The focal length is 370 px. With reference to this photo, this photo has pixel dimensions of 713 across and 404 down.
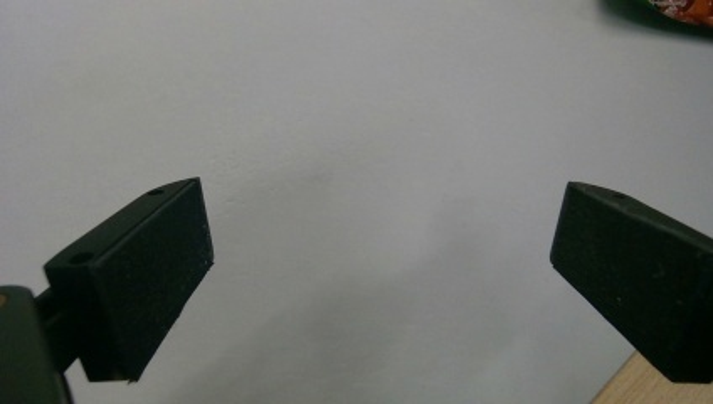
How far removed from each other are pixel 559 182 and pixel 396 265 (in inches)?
3.41

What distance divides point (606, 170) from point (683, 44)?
129 millimetres

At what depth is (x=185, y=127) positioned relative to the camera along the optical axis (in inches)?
7.16

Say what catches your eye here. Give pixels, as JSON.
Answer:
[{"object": "packet", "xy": [665, 7]}]

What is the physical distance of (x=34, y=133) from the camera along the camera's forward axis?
0.18m

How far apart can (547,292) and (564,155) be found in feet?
0.24

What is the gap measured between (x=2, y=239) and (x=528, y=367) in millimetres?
208

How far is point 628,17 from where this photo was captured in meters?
0.24

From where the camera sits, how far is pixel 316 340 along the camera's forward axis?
0.13 metres

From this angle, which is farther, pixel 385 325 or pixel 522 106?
pixel 522 106

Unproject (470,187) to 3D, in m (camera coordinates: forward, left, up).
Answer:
(0.163, -0.051, 0.007)

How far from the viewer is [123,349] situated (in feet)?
0.20

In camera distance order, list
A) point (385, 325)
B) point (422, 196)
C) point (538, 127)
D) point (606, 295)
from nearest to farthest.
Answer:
1. point (606, 295)
2. point (385, 325)
3. point (422, 196)
4. point (538, 127)

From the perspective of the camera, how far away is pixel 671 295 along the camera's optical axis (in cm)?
6.3

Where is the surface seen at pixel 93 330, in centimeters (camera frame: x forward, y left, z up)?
(5.9, 4.3, -2.1)

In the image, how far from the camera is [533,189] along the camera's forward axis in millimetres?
163

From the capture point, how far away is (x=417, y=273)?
0.465 ft

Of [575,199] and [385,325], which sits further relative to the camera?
[385,325]
